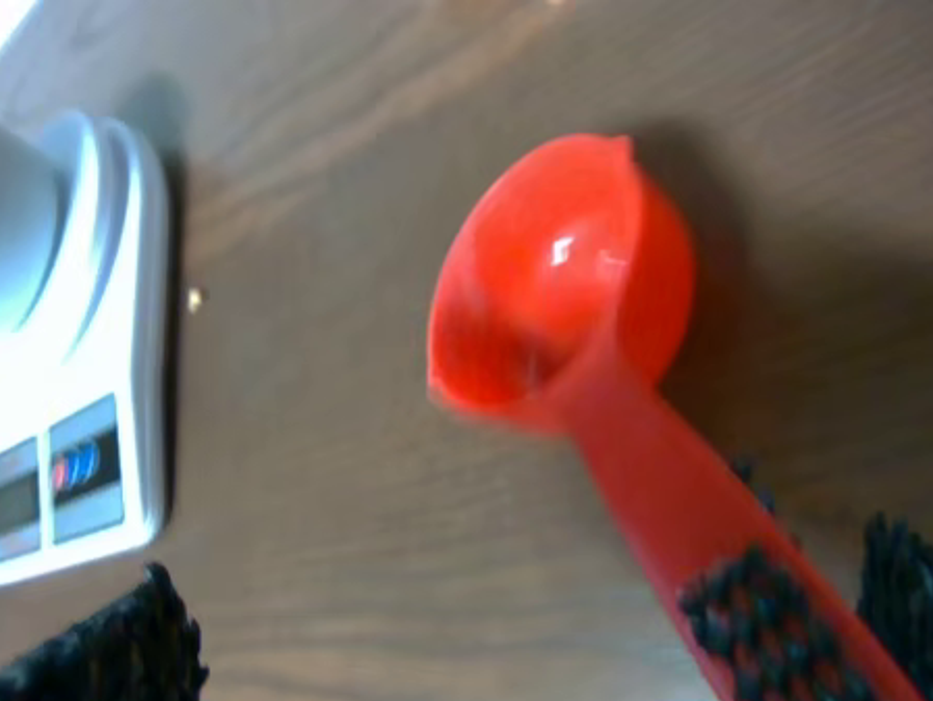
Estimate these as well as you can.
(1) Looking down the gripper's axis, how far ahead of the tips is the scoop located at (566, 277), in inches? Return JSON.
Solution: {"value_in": 3.5}
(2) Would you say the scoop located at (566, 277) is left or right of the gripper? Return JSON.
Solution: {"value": "right"}
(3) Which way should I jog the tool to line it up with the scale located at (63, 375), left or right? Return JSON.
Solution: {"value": "left"}
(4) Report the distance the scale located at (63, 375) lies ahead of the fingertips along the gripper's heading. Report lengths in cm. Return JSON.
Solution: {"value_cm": 19.8}
